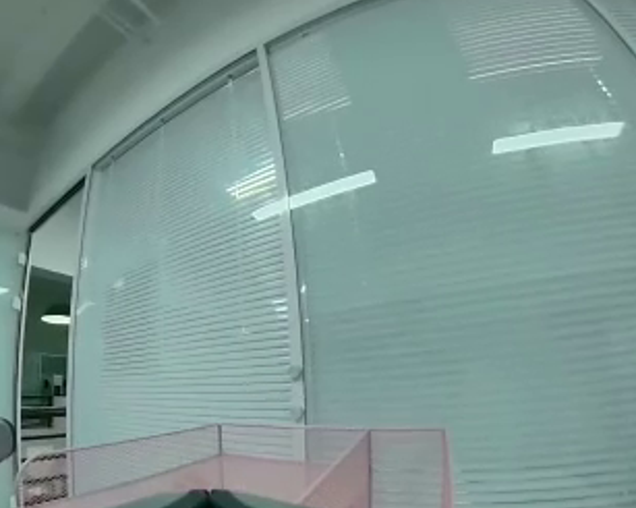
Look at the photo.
Input: Is point (1, 432) located more distant from the camera compared to point (106, 208)? Yes or no?
Output: No.
Input: Range to point (245, 419)? (Unit: metres)
Output: 0.71 m.
Input: Could you check which is nearer to the camera, point (328, 90) or point (135, 75)?
Output: Point (328, 90).
